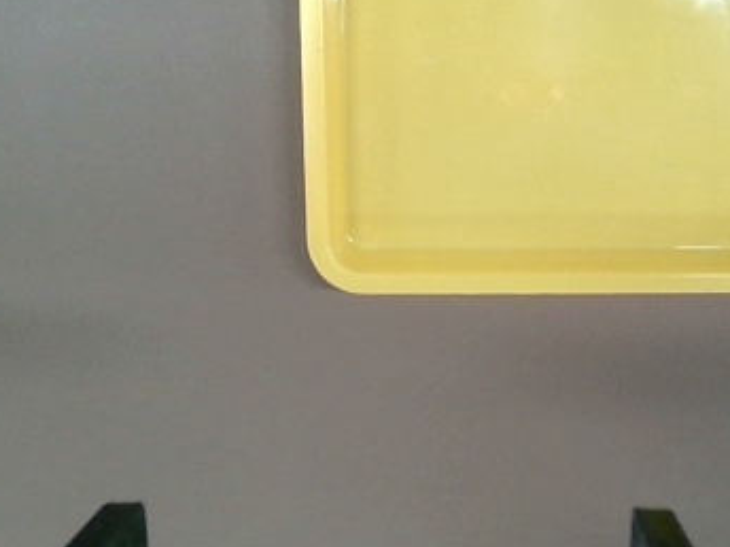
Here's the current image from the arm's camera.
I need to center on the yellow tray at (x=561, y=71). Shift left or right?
Going by the photo, right.

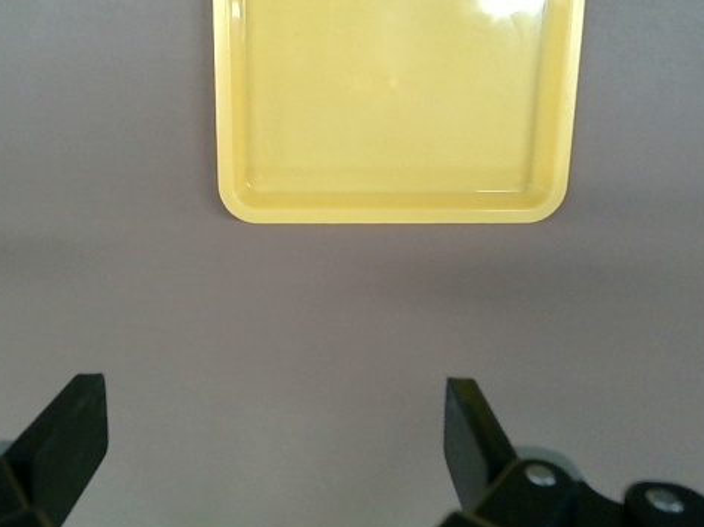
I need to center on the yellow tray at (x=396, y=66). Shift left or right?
Going by the photo, right.

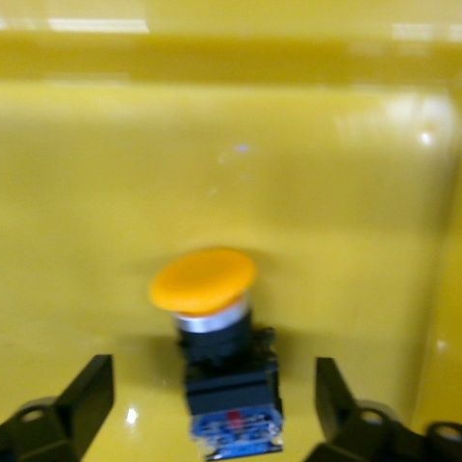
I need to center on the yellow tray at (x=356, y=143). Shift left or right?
Going by the photo, right.

